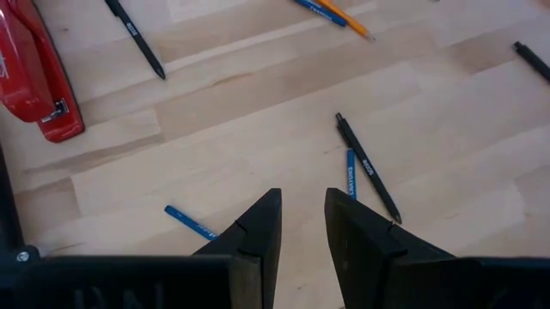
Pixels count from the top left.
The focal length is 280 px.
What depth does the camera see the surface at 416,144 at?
34 centimetres.
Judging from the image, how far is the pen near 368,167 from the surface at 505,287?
30 centimetres.
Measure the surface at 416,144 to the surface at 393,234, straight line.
31 centimetres.
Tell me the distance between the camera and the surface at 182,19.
35 centimetres.
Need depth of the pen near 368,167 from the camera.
32 centimetres.
